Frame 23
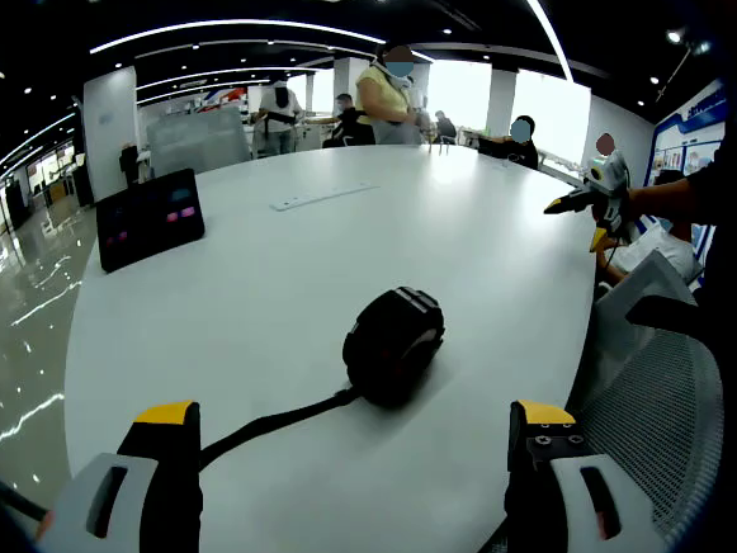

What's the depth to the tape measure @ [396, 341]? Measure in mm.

about 178 mm

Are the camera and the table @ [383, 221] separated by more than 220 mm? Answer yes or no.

yes

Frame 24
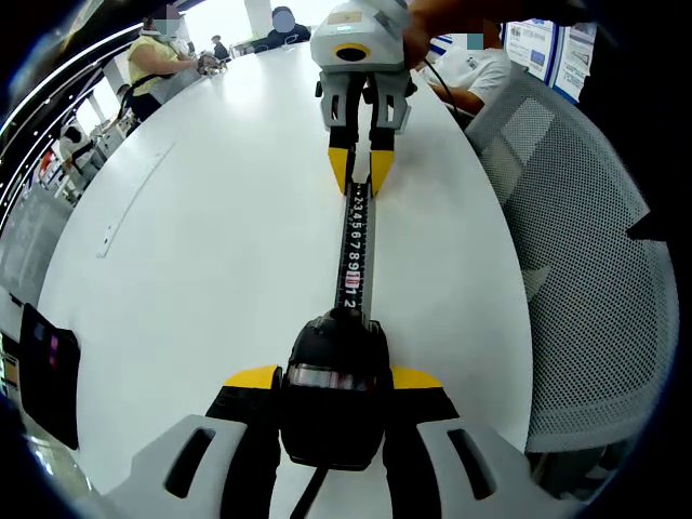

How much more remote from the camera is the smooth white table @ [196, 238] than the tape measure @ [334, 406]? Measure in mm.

about 151 mm

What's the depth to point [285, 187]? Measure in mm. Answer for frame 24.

about 245 mm

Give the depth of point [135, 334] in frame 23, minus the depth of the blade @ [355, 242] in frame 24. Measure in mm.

39 mm

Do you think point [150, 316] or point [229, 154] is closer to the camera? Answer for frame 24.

point [150, 316]

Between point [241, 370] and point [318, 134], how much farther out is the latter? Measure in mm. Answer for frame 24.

about 139 mm

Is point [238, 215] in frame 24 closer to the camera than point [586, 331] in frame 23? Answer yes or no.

yes

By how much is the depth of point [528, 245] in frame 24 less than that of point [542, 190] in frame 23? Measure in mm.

801 mm

